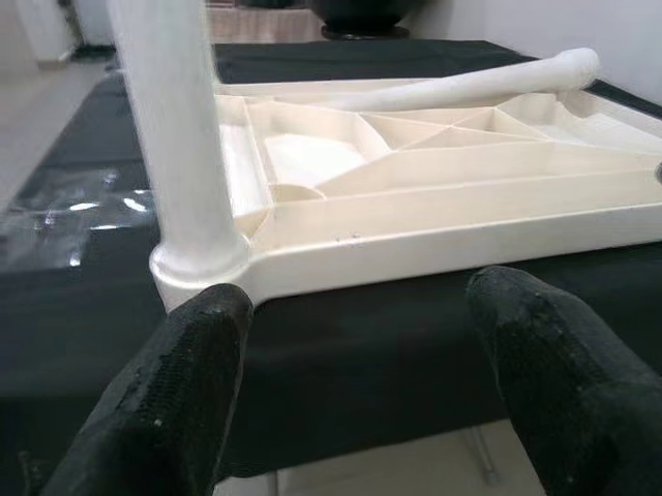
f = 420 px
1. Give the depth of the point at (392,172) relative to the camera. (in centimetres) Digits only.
31.5
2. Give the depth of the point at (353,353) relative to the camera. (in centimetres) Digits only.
21.0
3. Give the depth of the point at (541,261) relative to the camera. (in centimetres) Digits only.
25.8
